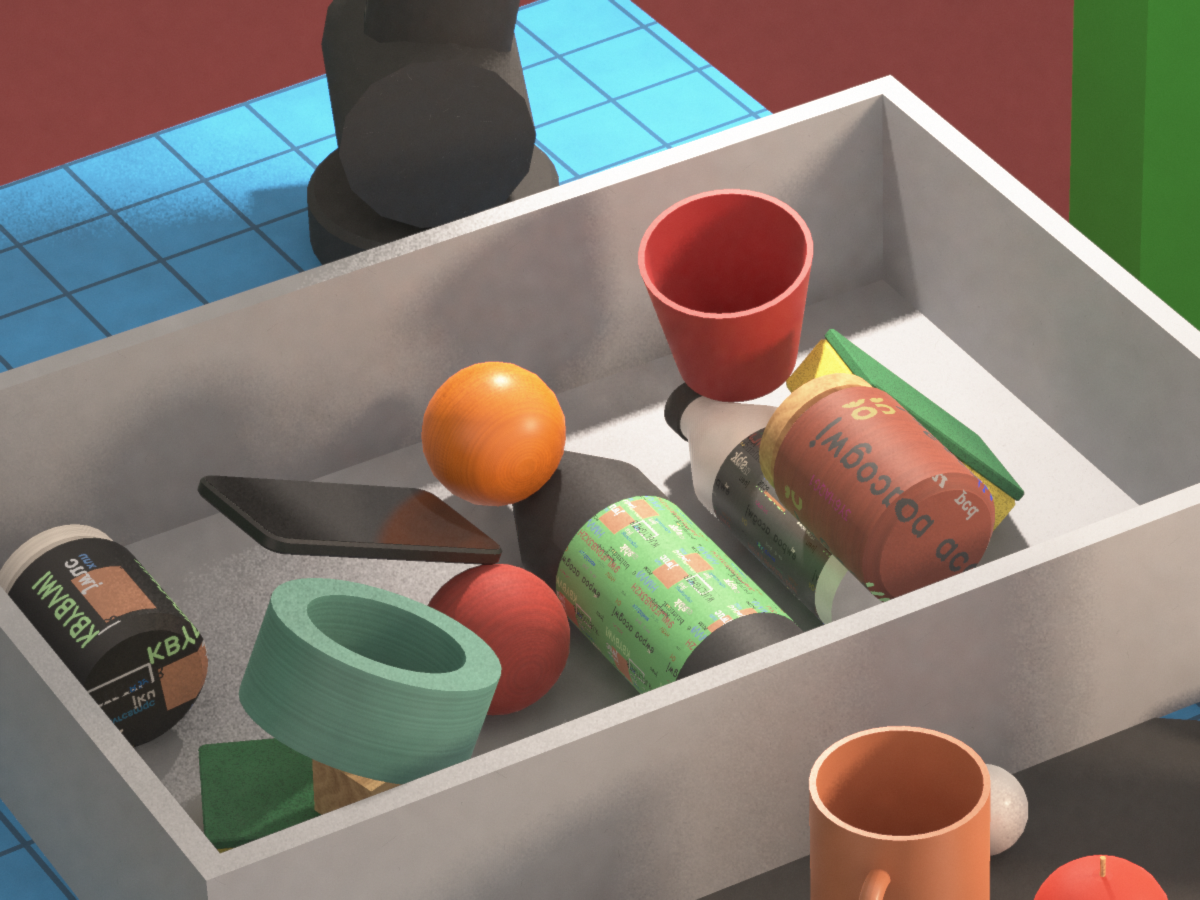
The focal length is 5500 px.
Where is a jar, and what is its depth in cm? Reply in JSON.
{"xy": [875, 486], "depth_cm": 256.9}
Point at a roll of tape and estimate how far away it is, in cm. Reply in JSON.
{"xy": [368, 680], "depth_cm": 243.2}
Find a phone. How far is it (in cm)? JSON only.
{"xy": [348, 520], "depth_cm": 259.2}
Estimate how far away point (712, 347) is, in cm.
272.7
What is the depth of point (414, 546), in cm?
259.1
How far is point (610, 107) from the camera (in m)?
3.10
